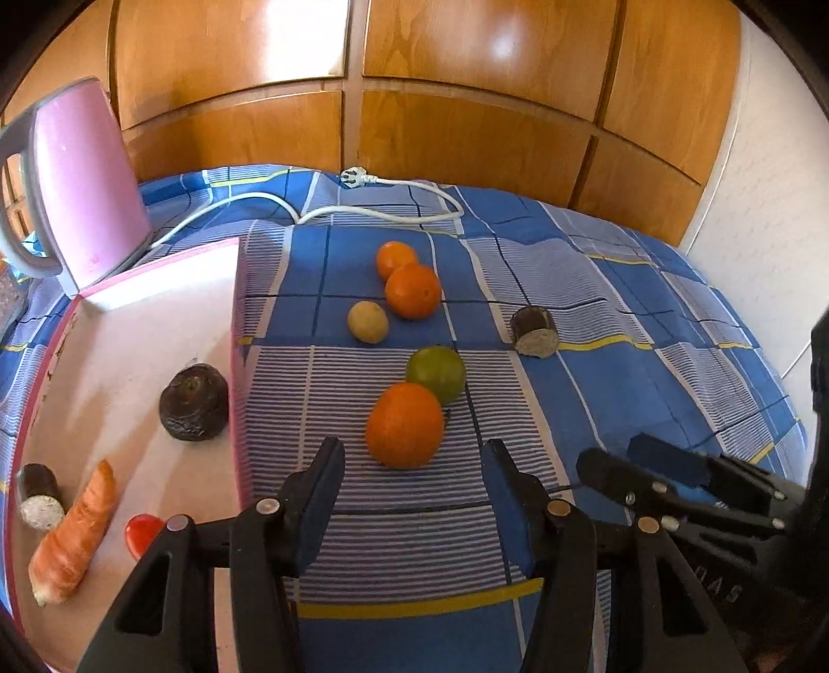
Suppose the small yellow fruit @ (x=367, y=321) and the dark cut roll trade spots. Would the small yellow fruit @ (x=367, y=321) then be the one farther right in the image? yes
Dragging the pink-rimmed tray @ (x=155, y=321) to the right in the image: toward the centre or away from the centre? toward the centre
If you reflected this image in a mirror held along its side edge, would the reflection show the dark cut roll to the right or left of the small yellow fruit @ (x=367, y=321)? left
